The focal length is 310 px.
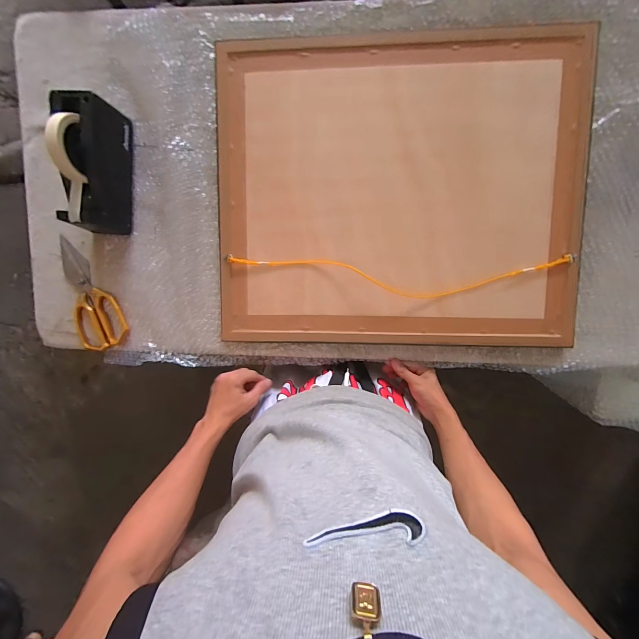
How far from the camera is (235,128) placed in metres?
0.540

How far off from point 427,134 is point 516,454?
1617 millimetres

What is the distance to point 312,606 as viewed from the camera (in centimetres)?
16.0

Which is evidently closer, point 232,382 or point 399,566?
point 399,566

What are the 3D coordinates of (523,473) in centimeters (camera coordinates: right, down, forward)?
(99.1, 74.8, 152.3)

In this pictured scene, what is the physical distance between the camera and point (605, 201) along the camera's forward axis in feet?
1.695

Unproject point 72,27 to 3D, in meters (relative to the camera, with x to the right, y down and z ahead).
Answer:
(-0.436, -0.515, 0.555)

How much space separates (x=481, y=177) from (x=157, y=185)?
22.13 inches

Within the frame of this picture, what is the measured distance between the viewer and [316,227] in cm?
55.4

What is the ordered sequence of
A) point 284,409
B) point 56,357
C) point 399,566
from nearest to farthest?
1. point 399,566
2. point 284,409
3. point 56,357

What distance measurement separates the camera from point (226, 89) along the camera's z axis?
1.767 feet

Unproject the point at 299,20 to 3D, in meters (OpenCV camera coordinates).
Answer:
(-0.032, -0.495, 0.521)

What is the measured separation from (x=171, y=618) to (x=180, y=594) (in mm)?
12

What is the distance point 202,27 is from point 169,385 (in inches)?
62.34

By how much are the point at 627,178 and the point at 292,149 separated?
55.4 cm

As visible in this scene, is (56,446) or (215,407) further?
(56,446)

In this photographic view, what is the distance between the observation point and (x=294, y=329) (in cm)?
57.1

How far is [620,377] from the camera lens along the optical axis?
59.0 cm

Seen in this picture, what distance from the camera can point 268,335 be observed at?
0.574 meters

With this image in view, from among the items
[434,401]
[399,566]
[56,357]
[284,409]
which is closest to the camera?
[399,566]

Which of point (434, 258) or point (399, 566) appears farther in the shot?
point (434, 258)

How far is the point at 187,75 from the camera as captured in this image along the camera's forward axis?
54.8cm

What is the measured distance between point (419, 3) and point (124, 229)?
0.625 meters
